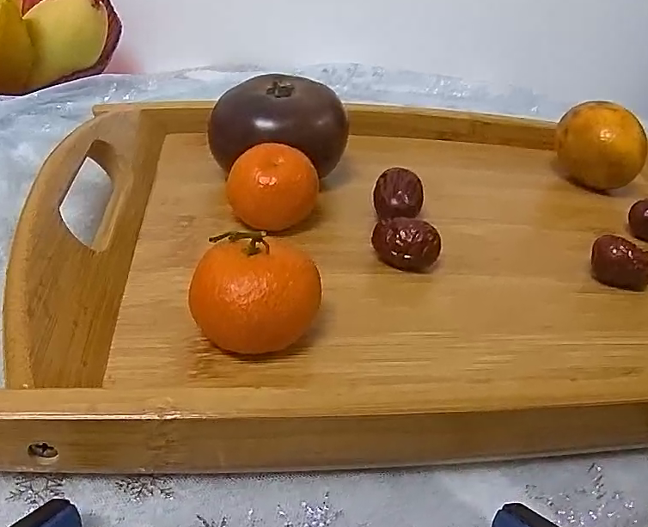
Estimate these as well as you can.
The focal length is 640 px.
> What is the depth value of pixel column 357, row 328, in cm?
About 20.8 centimeters.
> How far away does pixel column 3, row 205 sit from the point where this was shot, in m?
About 0.286 meters.
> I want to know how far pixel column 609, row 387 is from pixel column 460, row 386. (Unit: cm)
About 4.5 centimeters.
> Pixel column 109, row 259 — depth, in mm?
About 222 millimeters.
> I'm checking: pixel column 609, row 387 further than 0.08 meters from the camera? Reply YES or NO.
YES.
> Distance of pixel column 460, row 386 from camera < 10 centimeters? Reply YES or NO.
NO.
